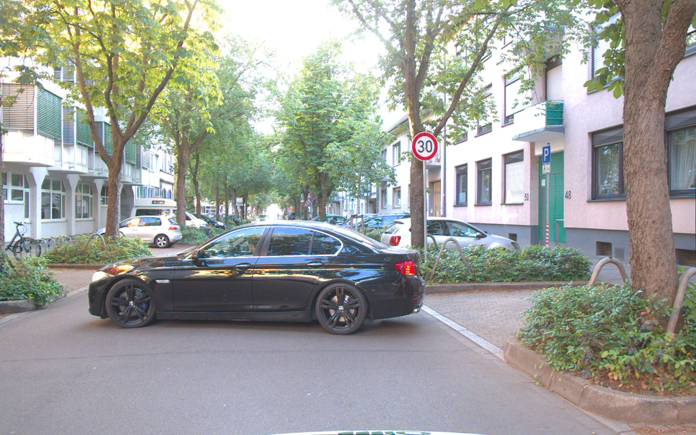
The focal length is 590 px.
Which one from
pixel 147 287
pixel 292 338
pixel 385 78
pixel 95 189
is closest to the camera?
pixel 292 338

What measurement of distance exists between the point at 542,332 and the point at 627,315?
0.97m

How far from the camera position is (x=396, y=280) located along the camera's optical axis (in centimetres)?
763

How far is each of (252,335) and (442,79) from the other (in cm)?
956

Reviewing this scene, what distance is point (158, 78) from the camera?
20.1 metres

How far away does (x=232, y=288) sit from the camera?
25.5 ft

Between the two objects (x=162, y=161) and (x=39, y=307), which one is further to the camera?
(x=162, y=161)

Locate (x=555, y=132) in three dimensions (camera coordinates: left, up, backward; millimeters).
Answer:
(-6441, 2496, -18685)

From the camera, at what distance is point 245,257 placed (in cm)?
949

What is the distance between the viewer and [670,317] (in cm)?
516

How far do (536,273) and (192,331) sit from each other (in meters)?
7.72

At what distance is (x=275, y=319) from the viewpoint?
7723 mm

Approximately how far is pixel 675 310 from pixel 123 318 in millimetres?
6643

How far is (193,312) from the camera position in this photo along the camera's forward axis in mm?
7907

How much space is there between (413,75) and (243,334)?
22.8ft

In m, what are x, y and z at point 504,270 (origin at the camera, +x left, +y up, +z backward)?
(-3.21, -1.15, -12.49)

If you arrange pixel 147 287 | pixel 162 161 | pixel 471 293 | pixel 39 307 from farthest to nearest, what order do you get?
1. pixel 162 161
2. pixel 471 293
3. pixel 39 307
4. pixel 147 287

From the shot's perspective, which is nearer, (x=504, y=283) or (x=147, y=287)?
(x=147, y=287)

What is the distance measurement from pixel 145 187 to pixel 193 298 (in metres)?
43.6

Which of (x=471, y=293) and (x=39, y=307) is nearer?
(x=39, y=307)

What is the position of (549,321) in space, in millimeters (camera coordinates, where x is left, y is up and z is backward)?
(-1929, -1013, -5782)

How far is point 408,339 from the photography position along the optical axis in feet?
24.2

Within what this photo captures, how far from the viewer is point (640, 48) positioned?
524 cm
